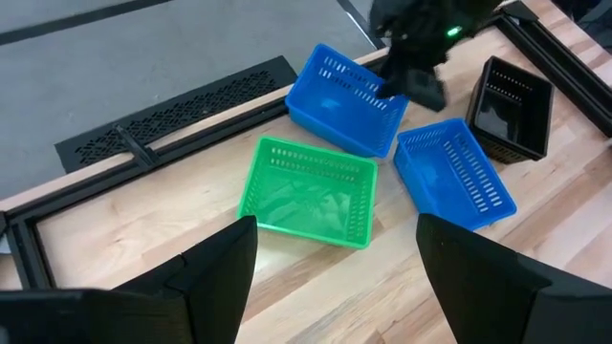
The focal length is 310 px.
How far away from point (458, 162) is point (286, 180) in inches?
10.51

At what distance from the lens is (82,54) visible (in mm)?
1471

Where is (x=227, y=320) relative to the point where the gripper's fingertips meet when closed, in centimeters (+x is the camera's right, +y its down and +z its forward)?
(-3.1, 1.8, -3.1)

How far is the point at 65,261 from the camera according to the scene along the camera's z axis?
35.8 centimetres

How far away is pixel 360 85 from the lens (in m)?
0.489

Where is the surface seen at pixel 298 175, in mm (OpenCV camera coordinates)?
(-15, 0, 442)

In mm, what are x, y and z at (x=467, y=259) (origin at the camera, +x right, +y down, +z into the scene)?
(40, 21, 77)

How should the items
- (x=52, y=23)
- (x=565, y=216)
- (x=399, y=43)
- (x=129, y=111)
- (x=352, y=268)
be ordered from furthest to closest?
(x=52, y=23), (x=129, y=111), (x=565, y=216), (x=352, y=268), (x=399, y=43)

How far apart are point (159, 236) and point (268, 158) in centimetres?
17.0

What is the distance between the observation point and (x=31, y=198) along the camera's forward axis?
1.207 feet

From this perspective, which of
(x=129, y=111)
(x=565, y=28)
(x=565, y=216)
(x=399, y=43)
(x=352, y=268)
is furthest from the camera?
(x=129, y=111)

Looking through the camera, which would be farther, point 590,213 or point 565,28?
point 565,28

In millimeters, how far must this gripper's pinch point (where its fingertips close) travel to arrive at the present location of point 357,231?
297

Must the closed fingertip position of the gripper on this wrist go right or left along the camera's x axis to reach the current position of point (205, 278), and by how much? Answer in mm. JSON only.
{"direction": "left", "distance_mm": 32}

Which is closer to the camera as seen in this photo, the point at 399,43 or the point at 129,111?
the point at 399,43

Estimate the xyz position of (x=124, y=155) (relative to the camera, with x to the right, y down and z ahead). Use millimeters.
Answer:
(-244, -26, 407)

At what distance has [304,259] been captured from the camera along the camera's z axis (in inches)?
15.68

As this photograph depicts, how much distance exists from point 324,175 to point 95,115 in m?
1.359

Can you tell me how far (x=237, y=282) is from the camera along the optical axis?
8.5 cm

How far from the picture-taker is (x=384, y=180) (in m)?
0.462

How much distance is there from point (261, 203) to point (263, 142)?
0.267 feet

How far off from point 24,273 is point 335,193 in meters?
0.371

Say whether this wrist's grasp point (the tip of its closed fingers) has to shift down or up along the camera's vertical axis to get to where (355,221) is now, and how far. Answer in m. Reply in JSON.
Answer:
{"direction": "down", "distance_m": 0.042}

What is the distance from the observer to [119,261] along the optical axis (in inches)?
14.40

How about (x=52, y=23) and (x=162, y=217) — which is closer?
(x=162, y=217)

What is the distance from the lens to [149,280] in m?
0.062

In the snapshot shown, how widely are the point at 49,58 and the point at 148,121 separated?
1185 mm
